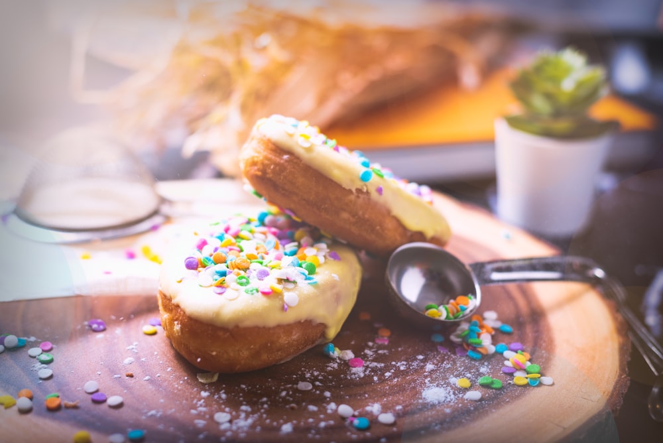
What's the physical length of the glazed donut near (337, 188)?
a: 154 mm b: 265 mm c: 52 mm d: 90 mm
d
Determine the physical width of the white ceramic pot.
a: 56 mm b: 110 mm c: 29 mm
a
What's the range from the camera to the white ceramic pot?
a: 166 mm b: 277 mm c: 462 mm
c
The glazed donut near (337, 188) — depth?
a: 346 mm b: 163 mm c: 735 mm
a
